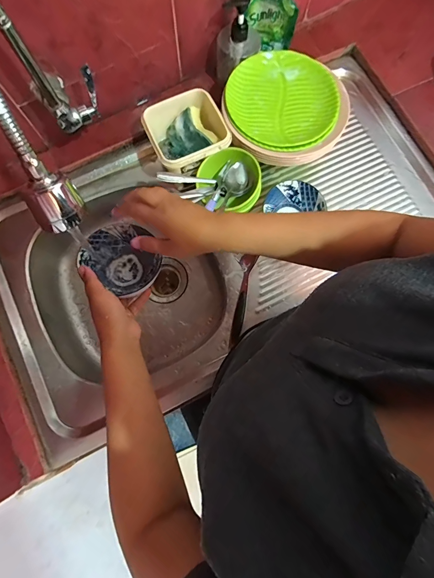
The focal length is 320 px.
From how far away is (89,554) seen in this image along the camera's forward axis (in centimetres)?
56.4

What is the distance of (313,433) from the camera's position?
19.4cm

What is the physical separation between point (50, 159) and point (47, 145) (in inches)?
0.96

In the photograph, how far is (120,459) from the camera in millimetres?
339

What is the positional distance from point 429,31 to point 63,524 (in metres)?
1.178

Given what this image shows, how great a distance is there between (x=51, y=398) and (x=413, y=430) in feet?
1.819

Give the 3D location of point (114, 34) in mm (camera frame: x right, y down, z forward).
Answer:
(-161, -399, 500)

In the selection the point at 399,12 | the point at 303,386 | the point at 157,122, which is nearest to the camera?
the point at 303,386

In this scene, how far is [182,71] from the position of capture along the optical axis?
2.041 ft

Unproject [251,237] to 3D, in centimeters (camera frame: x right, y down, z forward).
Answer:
(4.1, -6.2, 38.1)

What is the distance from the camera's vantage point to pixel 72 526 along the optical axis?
569 millimetres

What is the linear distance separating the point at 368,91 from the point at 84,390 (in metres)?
0.817

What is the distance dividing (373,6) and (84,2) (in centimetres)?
57.8

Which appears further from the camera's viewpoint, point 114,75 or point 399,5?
point 399,5

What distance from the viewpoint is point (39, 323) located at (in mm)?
580

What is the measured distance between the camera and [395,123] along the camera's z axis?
25.62 inches

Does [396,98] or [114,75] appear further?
[396,98]

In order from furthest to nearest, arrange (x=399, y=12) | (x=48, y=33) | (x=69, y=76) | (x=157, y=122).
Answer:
(x=399, y=12)
(x=157, y=122)
(x=69, y=76)
(x=48, y=33)

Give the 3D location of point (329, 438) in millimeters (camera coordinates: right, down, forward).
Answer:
(66, 88, 187)

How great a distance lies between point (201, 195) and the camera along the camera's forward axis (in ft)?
1.783

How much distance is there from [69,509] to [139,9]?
0.858 meters

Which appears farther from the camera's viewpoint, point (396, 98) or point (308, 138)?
point (396, 98)

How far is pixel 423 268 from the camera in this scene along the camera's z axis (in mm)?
235
